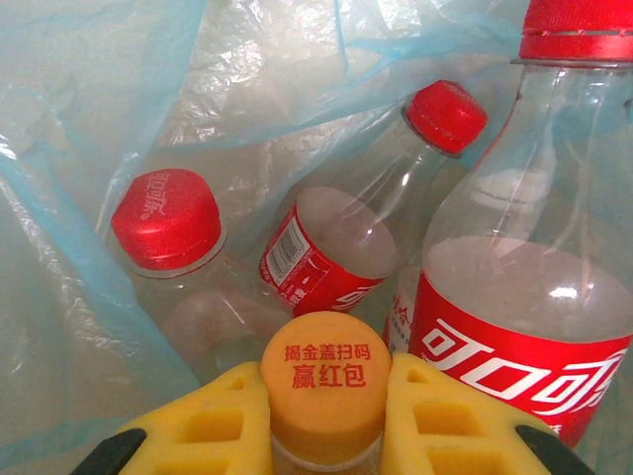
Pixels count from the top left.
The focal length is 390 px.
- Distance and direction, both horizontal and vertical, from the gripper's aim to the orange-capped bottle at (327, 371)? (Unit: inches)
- To line the gripper up with the orange-capped bottle at (327, 371), it should move 0.0 inches right and 0.6 inches up.
